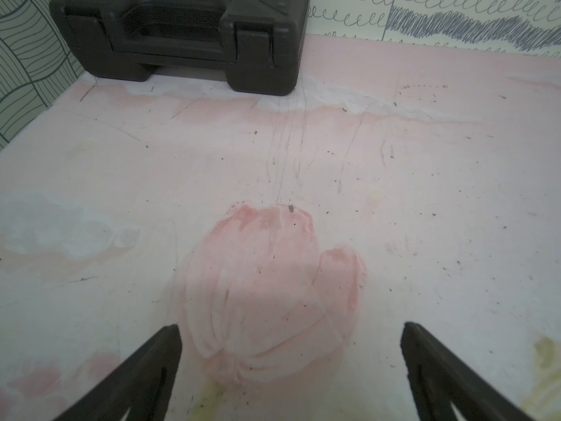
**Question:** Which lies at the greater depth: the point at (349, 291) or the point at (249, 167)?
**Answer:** point at (249, 167)

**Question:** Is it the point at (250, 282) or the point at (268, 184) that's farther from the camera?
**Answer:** point at (268, 184)

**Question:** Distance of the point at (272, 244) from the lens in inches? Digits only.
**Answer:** 6.4

